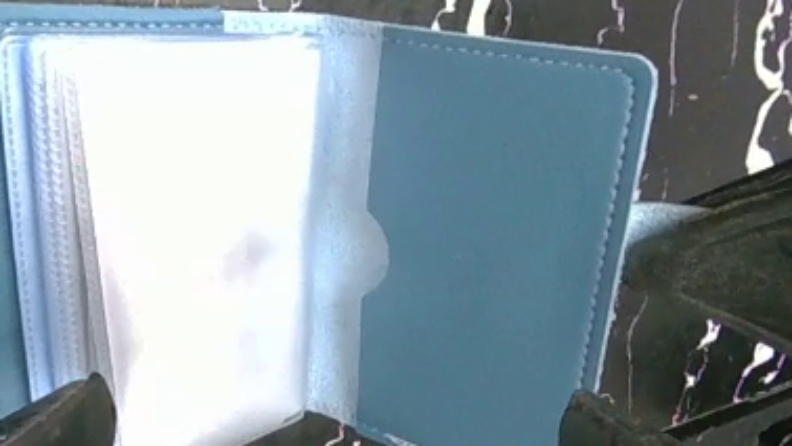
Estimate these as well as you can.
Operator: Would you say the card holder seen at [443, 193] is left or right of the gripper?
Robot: Right
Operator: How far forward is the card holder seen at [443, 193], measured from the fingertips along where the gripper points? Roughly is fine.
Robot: 5 centimetres
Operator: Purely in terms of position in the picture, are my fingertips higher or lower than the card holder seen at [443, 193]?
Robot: Lower
